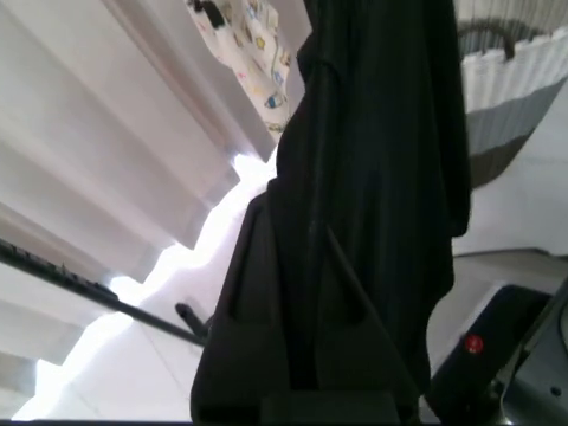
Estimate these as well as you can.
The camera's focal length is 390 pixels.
the surface at (160, 388) observed depth:
111.0 cm
farther object (the surface at (268, 33) | the surface at (117, 137)):
The surface at (117, 137)
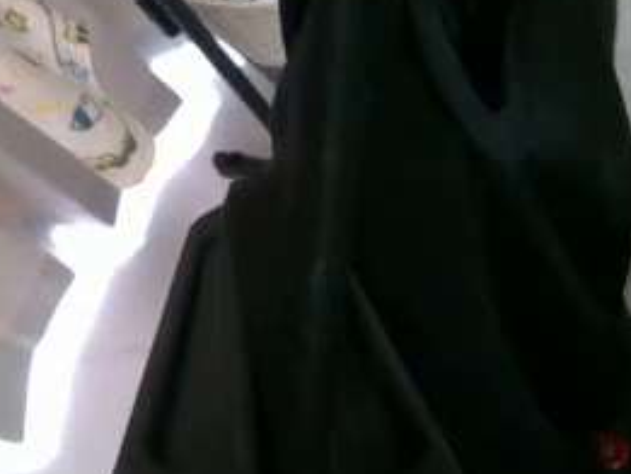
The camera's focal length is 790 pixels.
the surface at (95, 344) observed depth:
128.1 cm
farther object (the surface at (172, 218) | the surface at (238, 3)):
The surface at (172, 218)
